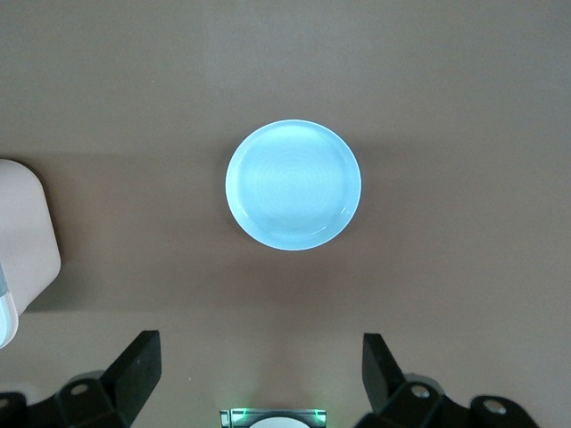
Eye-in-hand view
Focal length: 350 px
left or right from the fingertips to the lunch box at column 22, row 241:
left
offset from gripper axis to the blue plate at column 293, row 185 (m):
0.022 to the right, 0.063 up
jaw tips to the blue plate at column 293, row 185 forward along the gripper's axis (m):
0.330
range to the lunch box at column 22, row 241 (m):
0.425
